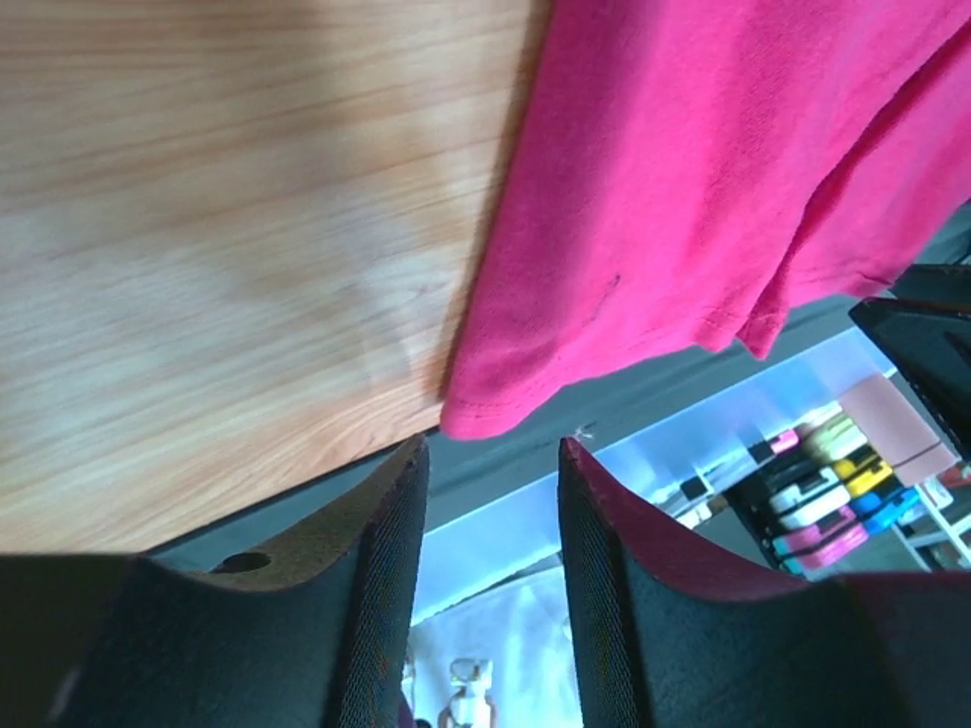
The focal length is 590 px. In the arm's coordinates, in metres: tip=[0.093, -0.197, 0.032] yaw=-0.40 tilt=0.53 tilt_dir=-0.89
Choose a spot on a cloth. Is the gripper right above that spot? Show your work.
Cloth: pixel (730, 163)
Spot straight below the gripper: (453, 378)
Gap right in the image ≈ 0.067 m
Gap up in the image ≈ 0.050 m
Image right, in the arm's axes = (cos(yaw), sin(yaw)) = (cos(-0.40), sin(-0.40)) = (0.921, -0.389)
Image up, in the arm's axes = (-sin(yaw), cos(yaw)) = (0.389, 0.921)
Move = gap right · image right + gap up · image up = 0.067 · (0.921, -0.389) + 0.050 · (0.389, 0.921) = (0.081, 0.020) m
Target = tip + move = (0.093, -0.197) + (0.081, 0.020) = (0.174, -0.177) m
Distance to move = √(0.081² + 0.020²) = 0.083 m
Lined up (within 0.02 m)? 0.083 ≥ 0.02, so no
